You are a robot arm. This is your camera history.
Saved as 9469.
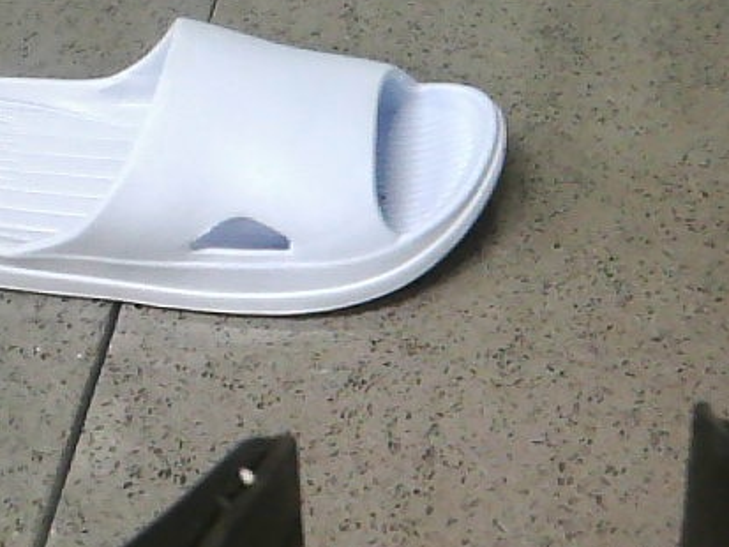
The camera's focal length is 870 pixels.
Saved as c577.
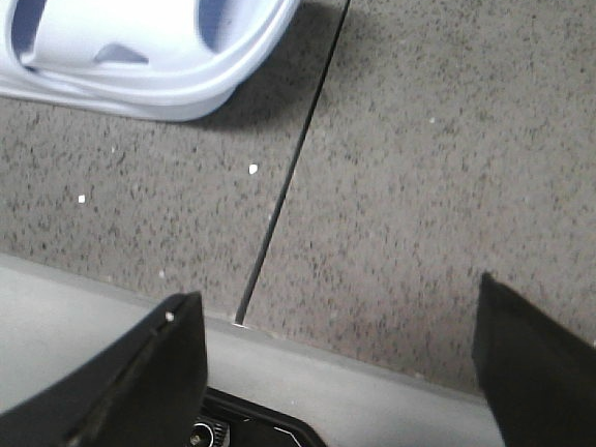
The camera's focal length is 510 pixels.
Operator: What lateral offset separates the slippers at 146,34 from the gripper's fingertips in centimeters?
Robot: Left by 9.3 cm.
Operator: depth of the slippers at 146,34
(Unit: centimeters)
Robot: 25.0 cm.
